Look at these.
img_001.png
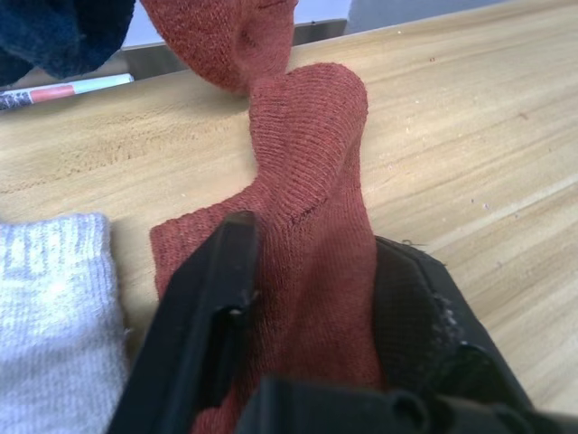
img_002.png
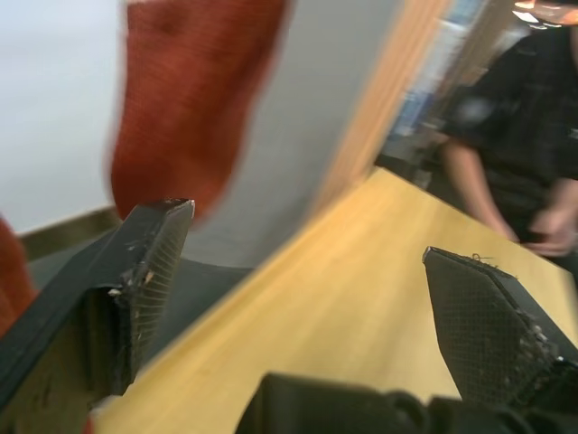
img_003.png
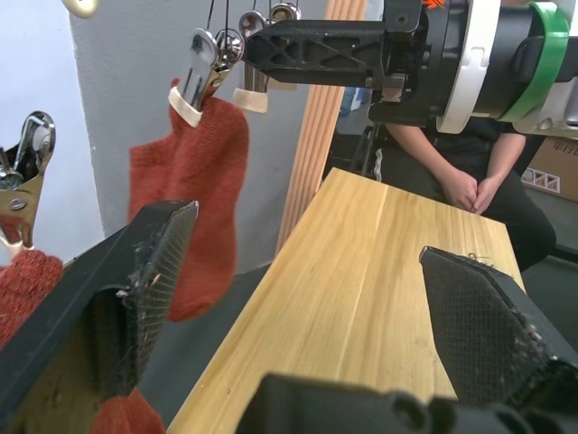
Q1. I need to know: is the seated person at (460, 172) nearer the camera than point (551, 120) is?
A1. No.

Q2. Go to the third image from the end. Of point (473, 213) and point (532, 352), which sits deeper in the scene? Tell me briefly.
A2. Looks like point (473, 213).

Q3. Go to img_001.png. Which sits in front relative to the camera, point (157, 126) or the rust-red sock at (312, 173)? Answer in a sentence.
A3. The rust-red sock at (312, 173) is closer to the camera.

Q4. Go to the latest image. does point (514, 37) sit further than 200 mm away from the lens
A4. No.

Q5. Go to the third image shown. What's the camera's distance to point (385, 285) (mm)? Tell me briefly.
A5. About 375 mm.

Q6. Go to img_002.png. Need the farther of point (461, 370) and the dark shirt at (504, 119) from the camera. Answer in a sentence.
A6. The dark shirt at (504, 119) is the more distant one.

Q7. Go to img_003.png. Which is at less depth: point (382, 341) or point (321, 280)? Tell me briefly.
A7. Point (382, 341), I think.

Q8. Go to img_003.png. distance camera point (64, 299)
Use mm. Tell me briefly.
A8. Roughly 57 mm from the viewpoint.

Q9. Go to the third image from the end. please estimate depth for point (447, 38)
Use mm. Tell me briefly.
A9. Looks like 174 mm.

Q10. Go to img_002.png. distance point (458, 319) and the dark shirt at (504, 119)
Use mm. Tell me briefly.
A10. Estimated: 967 mm.

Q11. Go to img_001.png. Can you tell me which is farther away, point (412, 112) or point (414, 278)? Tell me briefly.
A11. Probably point (412, 112).

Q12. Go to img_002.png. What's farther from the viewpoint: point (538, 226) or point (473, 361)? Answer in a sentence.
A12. Point (538, 226) is further away.

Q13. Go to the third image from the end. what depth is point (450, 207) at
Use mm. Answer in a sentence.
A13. It's roughly 127 mm from the lens.

